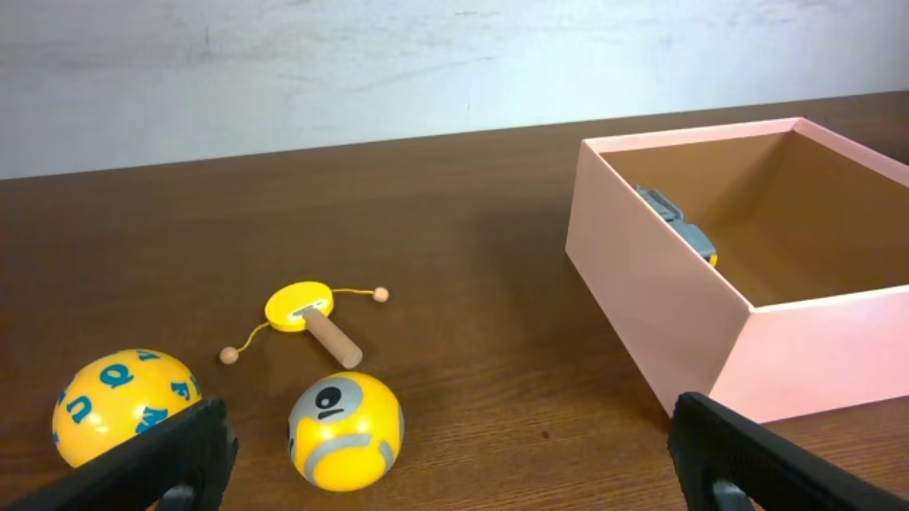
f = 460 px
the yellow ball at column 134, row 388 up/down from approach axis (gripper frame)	Down by 8.4 cm
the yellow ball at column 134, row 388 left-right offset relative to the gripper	Left by 15.7 cm
